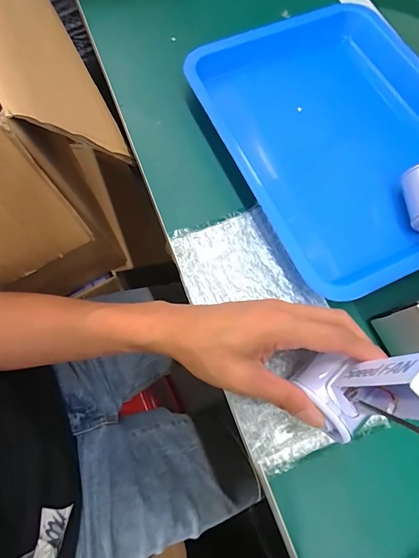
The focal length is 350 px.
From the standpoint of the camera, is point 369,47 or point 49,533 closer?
point 49,533

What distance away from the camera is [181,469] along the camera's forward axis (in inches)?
19.08

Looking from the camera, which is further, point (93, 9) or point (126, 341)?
point (93, 9)

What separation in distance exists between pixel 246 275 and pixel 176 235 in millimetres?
83

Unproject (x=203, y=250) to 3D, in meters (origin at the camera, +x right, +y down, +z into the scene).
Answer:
(-0.008, -0.030, 0.353)

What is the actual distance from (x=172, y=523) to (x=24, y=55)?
2.588 feet

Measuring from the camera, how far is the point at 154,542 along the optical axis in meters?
0.451

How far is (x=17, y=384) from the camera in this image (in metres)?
0.410

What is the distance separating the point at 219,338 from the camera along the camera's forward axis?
26.2 centimetres

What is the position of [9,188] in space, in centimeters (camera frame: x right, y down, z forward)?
(-18.5, -8.4, 30.3)

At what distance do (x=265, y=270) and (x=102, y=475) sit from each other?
31.9cm

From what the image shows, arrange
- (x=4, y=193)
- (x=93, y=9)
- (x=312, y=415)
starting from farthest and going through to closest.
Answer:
1. (x=93, y=9)
2. (x=4, y=193)
3. (x=312, y=415)

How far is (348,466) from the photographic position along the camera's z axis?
1.058 ft

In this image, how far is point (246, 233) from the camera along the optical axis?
1.182ft

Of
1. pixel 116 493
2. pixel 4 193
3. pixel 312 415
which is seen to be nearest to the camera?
pixel 312 415

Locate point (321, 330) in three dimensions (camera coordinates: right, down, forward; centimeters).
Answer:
(8.1, 3.6, 26.2)

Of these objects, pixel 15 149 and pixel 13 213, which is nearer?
pixel 15 149

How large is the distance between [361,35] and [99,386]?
599 millimetres

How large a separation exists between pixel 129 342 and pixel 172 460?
0.277 metres

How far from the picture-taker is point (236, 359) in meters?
0.261

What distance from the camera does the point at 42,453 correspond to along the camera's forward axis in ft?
1.329

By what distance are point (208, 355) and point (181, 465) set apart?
300 millimetres

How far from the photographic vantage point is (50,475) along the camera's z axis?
0.400 m
